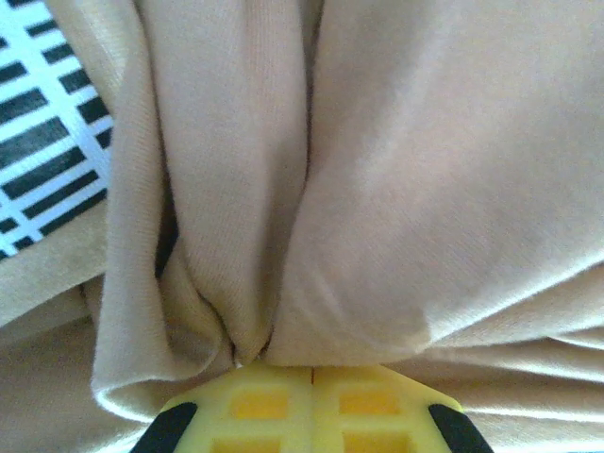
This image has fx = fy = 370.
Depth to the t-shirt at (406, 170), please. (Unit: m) About 0.071 metres
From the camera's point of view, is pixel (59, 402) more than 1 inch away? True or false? True
